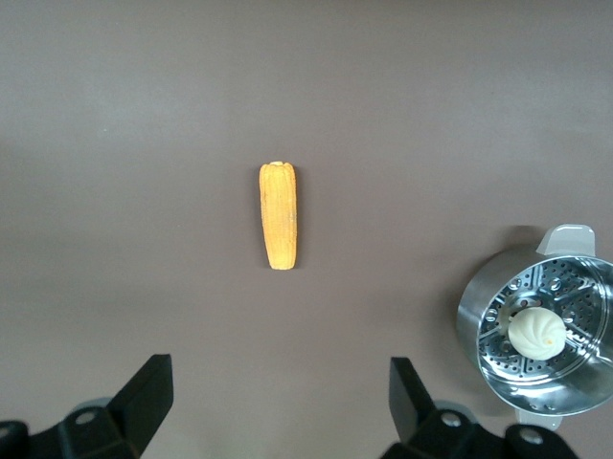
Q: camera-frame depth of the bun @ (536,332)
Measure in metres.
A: 0.540 m from the camera.
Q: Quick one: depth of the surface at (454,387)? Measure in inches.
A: It's roughly 24.1 in from the lens.
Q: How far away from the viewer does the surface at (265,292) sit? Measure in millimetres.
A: The surface at (265,292) sits about 584 mm away.
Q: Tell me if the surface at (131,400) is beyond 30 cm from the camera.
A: no
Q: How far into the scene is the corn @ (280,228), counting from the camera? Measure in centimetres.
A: Approximately 52.6 cm.
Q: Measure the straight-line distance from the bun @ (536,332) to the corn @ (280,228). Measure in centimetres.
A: roughly 40.6 cm
